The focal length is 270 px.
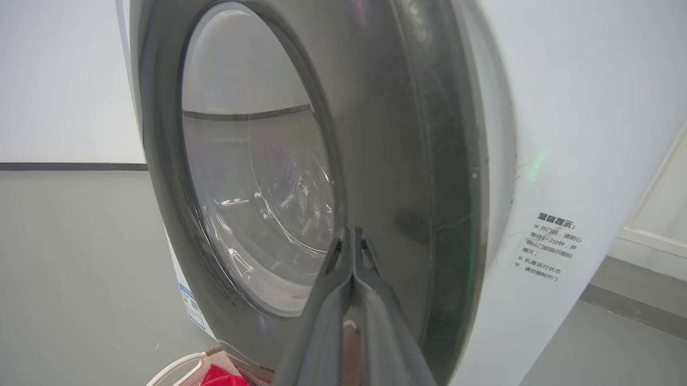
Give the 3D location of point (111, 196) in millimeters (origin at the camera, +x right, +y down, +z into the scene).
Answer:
(-1062, -82, 1191)

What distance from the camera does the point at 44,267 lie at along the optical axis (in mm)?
802

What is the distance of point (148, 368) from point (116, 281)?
1.225 ft

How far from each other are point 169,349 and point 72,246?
67.3 cm

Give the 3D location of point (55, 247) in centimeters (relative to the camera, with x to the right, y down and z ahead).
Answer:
(-99.9, 11.8, 88.1)

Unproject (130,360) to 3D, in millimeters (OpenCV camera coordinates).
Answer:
(-467, 325, 566)

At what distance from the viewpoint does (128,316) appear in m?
0.676

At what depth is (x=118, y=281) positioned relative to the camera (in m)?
0.786

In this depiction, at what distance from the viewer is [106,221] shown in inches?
41.78

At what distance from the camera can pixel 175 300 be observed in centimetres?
73.0

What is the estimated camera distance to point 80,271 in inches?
32.12

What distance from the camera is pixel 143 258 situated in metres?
0.885

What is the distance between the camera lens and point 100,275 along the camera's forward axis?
31.63 inches

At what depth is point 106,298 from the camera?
2.380ft
